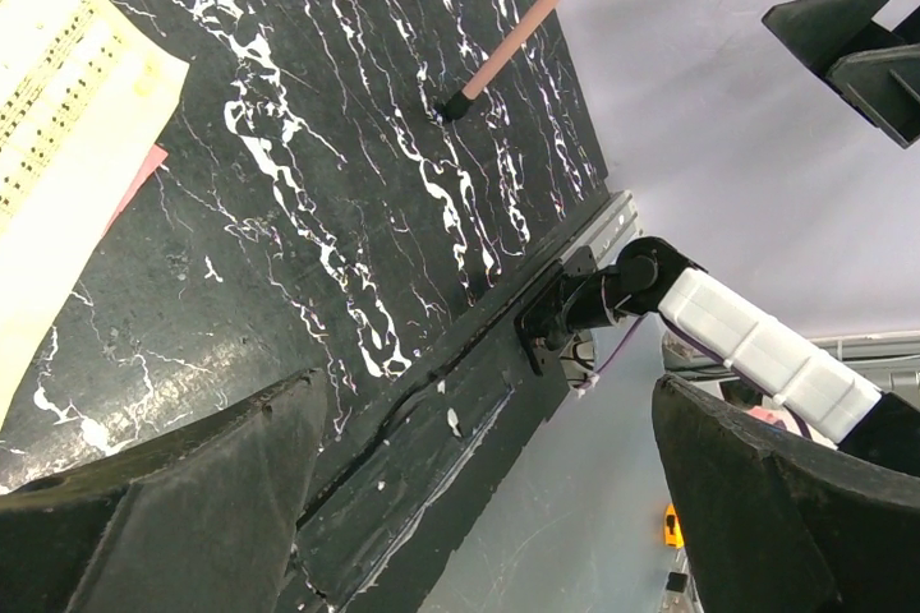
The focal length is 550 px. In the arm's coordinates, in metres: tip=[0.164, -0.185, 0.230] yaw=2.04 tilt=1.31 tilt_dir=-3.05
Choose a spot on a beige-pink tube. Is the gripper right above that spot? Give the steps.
Beige-pink tube: pixel (514, 44)
Spot straight below the gripper: (132, 406)
Offset right in the picture ≈ 0.204 m
Offset up in the picture ≈ 0.303 m
Picture right, in the arm's axes = (cos(yaw), sin(yaw)) = (cos(2.04), sin(2.04)) = (-0.452, 0.892)
Picture up, in the arm's axes = (-sin(yaw), cos(yaw)) = (-0.892, -0.452)
Move = offset right × picture right + offset up × picture up = 0.204 × (-0.452, 0.892) + 0.303 × (-0.892, -0.452) = (-0.362, 0.045) m
New position = tip + move = (0.164, -0.185) + (-0.362, 0.045) = (-0.198, -0.140) m
Distance to move = √((-0.362)² + 0.045²) = 0.365 m
Lined up (within 0.02 m)? 0.365 ≥ 0.02, so no
